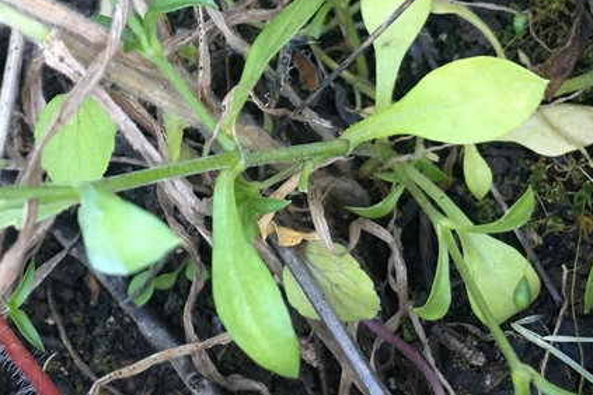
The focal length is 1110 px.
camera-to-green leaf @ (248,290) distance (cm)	12.4
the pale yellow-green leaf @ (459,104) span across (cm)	1.0
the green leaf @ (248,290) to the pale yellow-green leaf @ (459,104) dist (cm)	3.5
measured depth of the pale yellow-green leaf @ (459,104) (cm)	13.4
